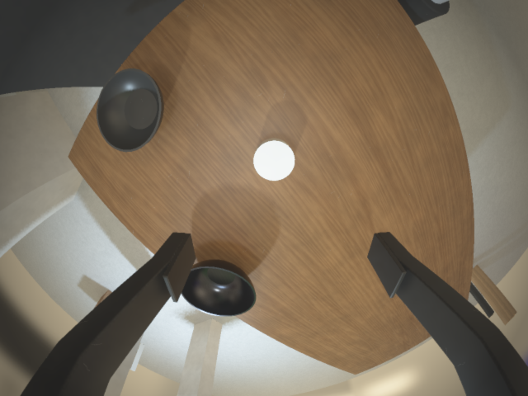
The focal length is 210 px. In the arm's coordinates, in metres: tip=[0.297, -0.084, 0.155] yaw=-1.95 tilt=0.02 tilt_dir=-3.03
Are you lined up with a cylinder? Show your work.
Cylinder: pixel (274, 159)
Where the gripper would land: (273, 165)
Error right in the image ≈ 0.001 m
Error up in the image ≈ 0.007 m
Image right, in the arm's axes = (cos(yaw), sin(yaw)) = (cos(-1.95), sin(-1.95)) = (-0.370, -0.929)
Image up, in the arm's axes = (-sin(yaw), cos(yaw)) = (0.929, -0.370)
Move = error right × image right + error up × image up = 0.001 × (-0.370, -0.929) + 0.007 × (0.929, -0.370) = (0.006, -0.004) m
Target = tip + move = (0.297, -0.084) + (0.006, -0.004) = (0.303, -0.088) m
Distance to move = √(0.006² + (-0.004)²) = 0.007 m
Lined up (within 0.02 m)? 0.007 < 0.02, so yes
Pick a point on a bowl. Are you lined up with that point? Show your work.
Bowl: pixel (129, 110)
Where the gripper would land: (273, 165)
Error right in the image ≈ -0.213 m
Error up in the image ≈ 0.087 m
Image right, in the arm's axes = (cos(yaw), sin(yaw)) = (cos(-1.95), sin(-1.95)) = (-0.370, -0.929)
Image up, in the arm's axes = (-sin(yaw), cos(yaw)) = (0.929, -0.370)
Move = error right × image right + error up × image up = -0.213 × (-0.370, -0.929) + 0.087 × (0.929, -0.370) = (0.160, 0.166) m
Target = tip + move = (0.297, -0.084) + (0.160, 0.166) = (0.457, 0.082) m
Distance to move = √(0.160² + 0.166²) = 0.231 m
Lined up (within 0.02 m)? 0.231 ≥ 0.02, so no
